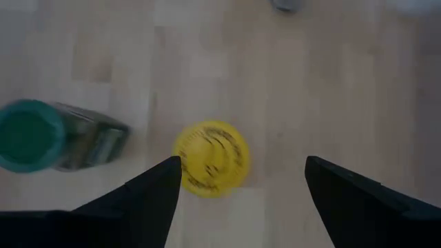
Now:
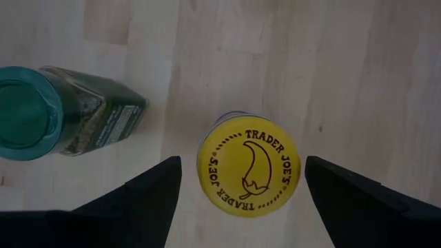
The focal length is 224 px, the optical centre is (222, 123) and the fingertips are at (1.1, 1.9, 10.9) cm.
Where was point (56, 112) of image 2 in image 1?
[57, 131]
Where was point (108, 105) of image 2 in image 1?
[97, 127]
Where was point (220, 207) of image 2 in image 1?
[194, 192]
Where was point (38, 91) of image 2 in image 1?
[43, 116]
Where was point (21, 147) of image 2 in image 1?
[26, 161]
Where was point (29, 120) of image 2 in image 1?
[35, 139]
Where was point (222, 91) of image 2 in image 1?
[192, 112]
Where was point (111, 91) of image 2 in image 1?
[99, 117]
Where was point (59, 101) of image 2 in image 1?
[60, 123]
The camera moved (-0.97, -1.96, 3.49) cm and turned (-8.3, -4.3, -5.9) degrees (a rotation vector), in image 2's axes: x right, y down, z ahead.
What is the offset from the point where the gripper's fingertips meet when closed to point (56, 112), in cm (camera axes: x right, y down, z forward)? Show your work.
Match in image 1: (57, 131)
Lens distortion: small
Without the rotation = (57, 131) rotated by (8.3, 4.3, 5.9) degrees = (82, 83)
Disparity in y = 83 - 112 = -29 px
Pixels from centre = 83 - 123 = -40 px
Depth = (focal length × move down - pixels from centre × move ahead) / disparity = (224 × (-1.96) - (-40) × 3.49) / (-29) = (-439.04 - (-139.6)) / (-29) = -299.44 / (-29) = 10.3 cm
Right of the camera ≈ -7.8 cm
Down from the camera ≈ -0.5 cm
From the fingertips = (right, down, depth) - fingertips = (-7.8, -0.5, 10.3) - (1.1, 1.9, 10.9) = (-8.9, -2.4, -0.6) cm
Between the fingers? no
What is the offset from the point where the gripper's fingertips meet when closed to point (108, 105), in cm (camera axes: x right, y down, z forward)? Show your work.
Match in image 1: (97, 127)
Lens distortion: small
Without the rotation = (97, 127) rotated by (8.3, 4.3, 5.9) degrees = (119, 83)
Disparity in y = 83 - 105 = -22 px
Pixels from centre = 83 - 123 = -40 px
Depth = (focal length × move down - pixels from centre × move ahead) / disparity = (224 × (-1.96) - (-40) × 3.49) / (-22) = (-439.04 - (-139.6)) / (-22) = -299.44 / (-22) = 13.6 cm
Right of the camera = (x - centre x) × depth / focal length = (108 - 222) × 13.6 / 224 = -6.9 cm
Down from the camera = (y - centre y) × depth / focal length = (105 - 123) × 13.6 / 224 = -1.1 cm
From the fingertips = (right, down, depth) - fingertips = (-6.9, -1.1, 13.6) - (1.1, 1.9, 10.9) = (-8.0, -3.0, 2.7) cm
Between the fingers? no
